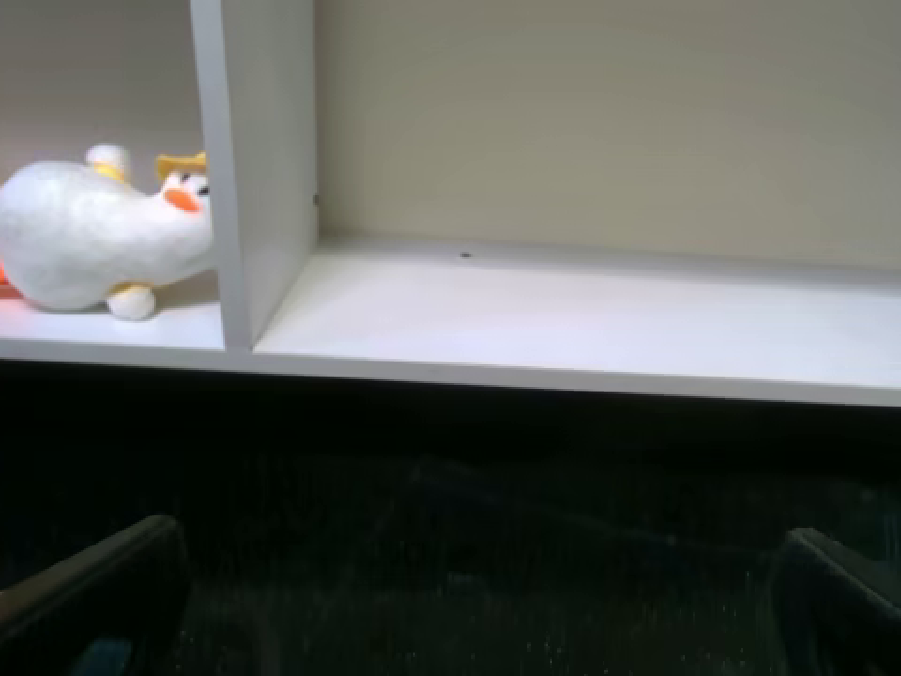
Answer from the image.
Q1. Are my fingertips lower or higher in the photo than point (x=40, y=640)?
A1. Higher

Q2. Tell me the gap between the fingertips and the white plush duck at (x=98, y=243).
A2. Approximately 30.3 cm

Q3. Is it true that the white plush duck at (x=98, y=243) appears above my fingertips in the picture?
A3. Yes

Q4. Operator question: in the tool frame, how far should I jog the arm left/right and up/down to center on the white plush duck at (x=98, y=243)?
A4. 20.2 cm left, 3.0 cm down

